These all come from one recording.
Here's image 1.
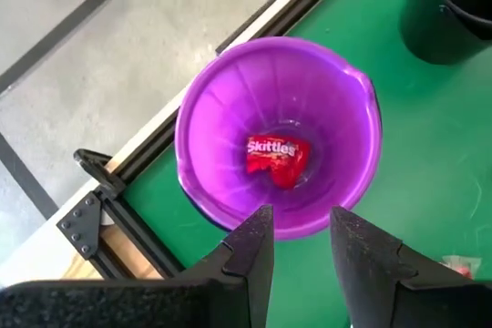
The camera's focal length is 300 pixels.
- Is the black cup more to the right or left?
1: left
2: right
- 2
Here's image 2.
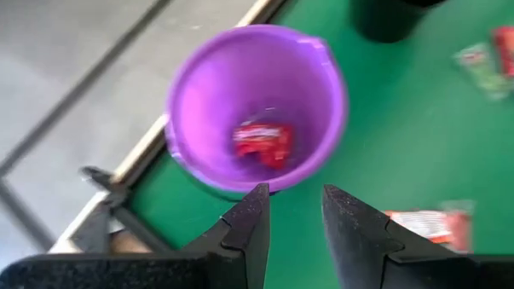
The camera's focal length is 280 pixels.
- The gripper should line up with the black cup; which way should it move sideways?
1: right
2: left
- 1
